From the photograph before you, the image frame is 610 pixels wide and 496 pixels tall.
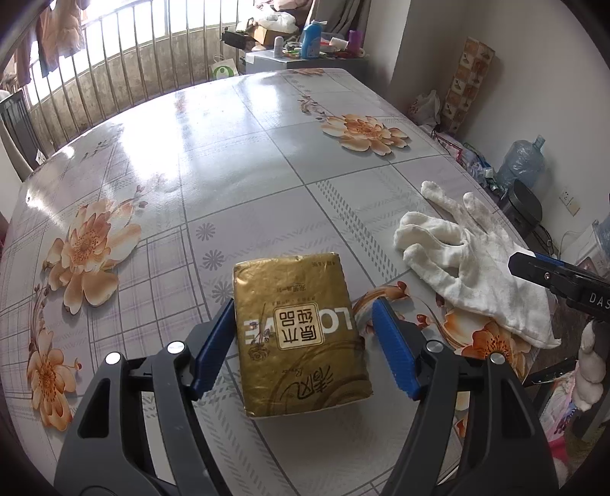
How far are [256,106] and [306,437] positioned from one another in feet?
1.133

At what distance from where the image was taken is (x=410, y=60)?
0.929 metres

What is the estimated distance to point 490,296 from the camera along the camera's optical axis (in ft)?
0.442

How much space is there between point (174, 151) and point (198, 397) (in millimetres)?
237

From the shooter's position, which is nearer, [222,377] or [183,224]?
[222,377]

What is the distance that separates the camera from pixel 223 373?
0.105m

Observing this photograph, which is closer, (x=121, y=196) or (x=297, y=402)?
(x=297, y=402)

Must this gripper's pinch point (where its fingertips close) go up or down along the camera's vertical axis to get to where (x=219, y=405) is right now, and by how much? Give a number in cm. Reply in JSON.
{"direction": "down", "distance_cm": 4.9}

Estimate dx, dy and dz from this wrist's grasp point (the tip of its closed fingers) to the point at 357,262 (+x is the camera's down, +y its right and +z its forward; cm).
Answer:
(-2.2, 3.4, 2.1)

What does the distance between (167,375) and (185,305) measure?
0.075m

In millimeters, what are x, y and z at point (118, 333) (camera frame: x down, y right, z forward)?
(58, -120, 106)

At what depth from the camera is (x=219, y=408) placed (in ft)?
0.306

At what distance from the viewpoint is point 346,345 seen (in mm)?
92

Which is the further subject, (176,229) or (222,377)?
(176,229)

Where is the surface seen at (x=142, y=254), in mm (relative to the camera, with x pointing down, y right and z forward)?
(8, -119, 140)

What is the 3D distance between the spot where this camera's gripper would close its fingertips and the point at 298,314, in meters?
0.032

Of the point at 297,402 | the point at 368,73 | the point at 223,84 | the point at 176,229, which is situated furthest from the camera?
the point at 368,73

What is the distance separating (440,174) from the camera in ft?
0.733

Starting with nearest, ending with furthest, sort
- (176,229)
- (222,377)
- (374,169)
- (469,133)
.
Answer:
(222,377), (176,229), (374,169), (469,133)

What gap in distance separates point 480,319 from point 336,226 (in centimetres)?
13.0

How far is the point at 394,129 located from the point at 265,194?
20.9 cm

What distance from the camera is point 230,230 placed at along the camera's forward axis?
15.8 centimetres

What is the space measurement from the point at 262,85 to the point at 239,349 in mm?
391

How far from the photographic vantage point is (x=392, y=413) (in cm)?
9.7

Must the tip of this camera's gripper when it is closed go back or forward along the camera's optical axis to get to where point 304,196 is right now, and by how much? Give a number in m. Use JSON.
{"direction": "forward", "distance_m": 0.051}

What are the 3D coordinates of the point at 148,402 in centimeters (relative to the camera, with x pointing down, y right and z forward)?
(9.0, -9.0, 8.6)

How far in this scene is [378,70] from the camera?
1.040 meters
